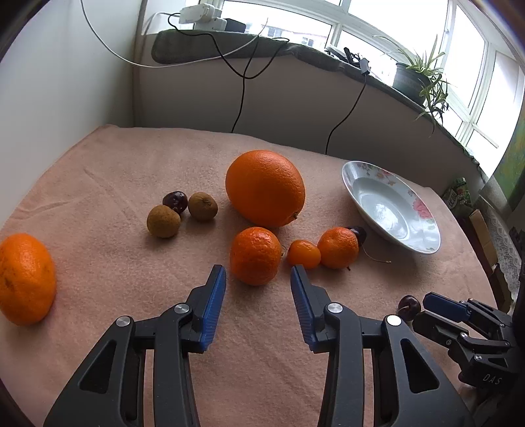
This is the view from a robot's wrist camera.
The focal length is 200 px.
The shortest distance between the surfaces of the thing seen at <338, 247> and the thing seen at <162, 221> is 0.116 m.
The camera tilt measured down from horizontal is 43°.
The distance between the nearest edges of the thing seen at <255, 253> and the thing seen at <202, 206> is 0.045 m.
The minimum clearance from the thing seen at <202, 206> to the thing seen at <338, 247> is 0.091 m.
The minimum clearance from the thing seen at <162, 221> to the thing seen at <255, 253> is 0.052 m.
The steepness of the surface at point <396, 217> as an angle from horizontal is 4°.
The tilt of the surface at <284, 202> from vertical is 25°.
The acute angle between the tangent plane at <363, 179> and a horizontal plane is 30°.
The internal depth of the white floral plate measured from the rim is 0.029 m.
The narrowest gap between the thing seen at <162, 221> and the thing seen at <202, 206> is 0.014 m.
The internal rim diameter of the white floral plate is 0.167 m.
